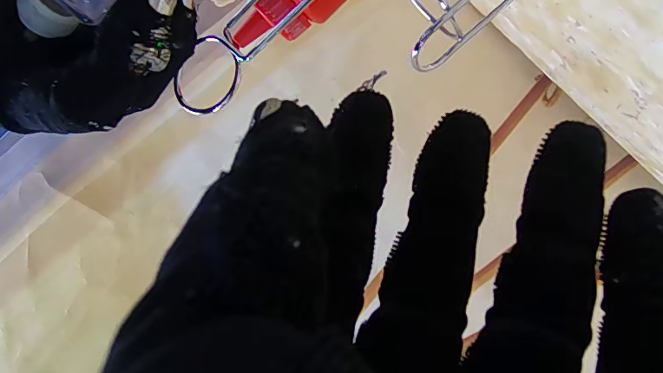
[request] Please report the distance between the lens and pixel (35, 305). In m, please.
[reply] 0.524 metres
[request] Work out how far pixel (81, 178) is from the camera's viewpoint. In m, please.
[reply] 0.540 metres
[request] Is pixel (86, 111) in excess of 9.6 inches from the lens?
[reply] no
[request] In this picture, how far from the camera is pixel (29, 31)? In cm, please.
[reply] 18.8 centimetres
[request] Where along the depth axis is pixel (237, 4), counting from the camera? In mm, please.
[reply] 532 millimetres
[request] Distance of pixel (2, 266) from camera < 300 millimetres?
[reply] no
